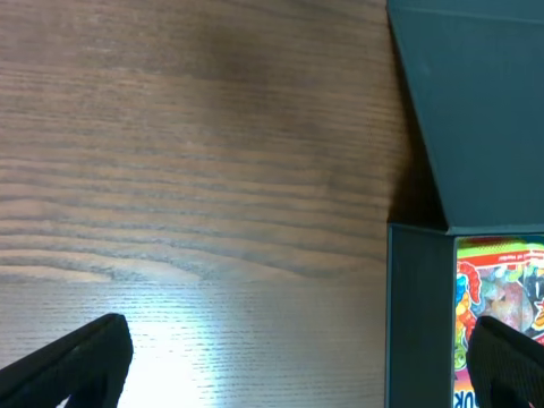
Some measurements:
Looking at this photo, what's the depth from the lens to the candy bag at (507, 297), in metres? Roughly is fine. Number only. 0.27
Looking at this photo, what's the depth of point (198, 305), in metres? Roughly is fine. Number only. 0.27
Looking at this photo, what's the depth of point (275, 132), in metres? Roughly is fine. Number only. 0.27
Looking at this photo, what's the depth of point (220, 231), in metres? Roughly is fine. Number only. 0.27
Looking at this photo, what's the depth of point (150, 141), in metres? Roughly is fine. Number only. 0.26
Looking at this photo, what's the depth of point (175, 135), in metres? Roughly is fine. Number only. 0.26
